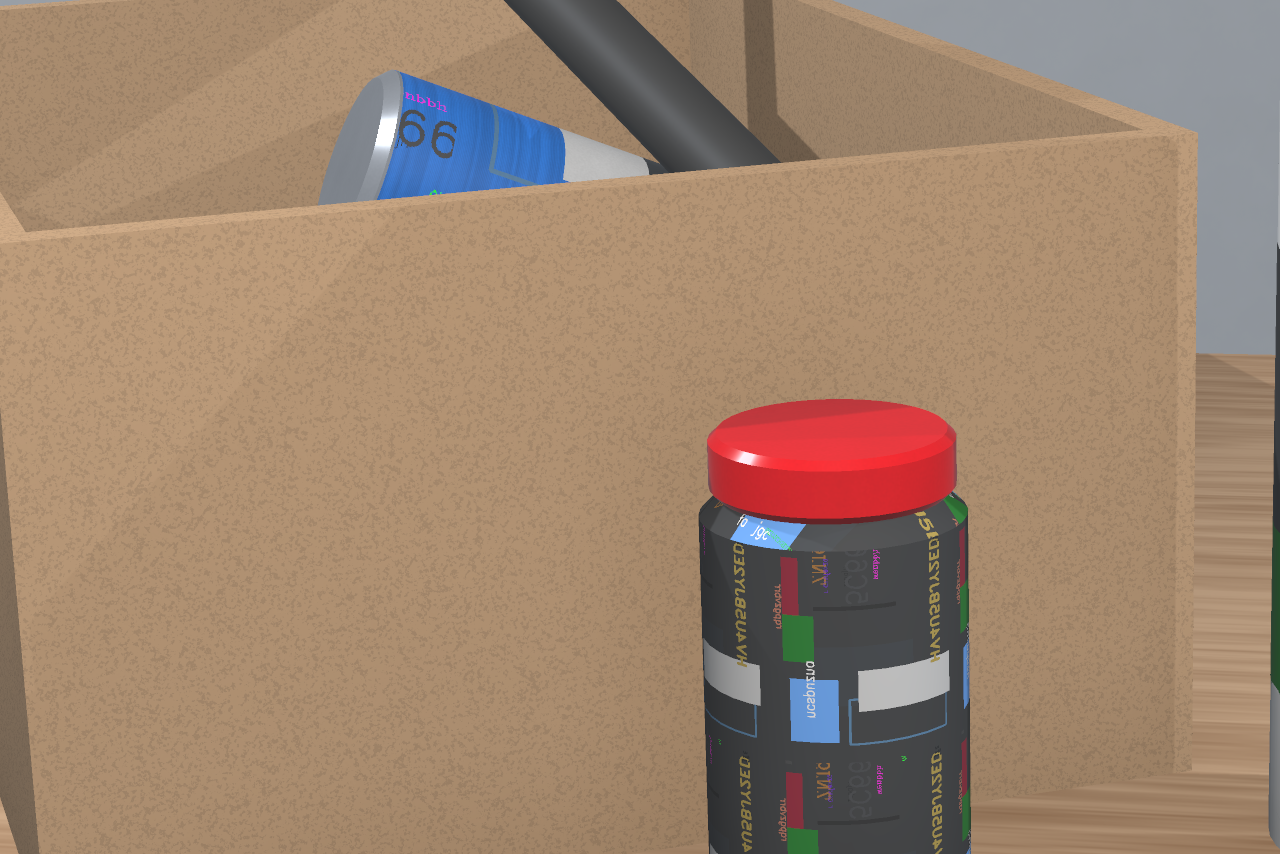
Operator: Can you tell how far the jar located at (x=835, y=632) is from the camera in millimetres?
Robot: 758 mm.
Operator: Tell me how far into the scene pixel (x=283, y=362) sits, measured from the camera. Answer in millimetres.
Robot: 783 mm.
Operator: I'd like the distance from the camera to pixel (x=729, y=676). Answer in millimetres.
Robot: 774 mm.
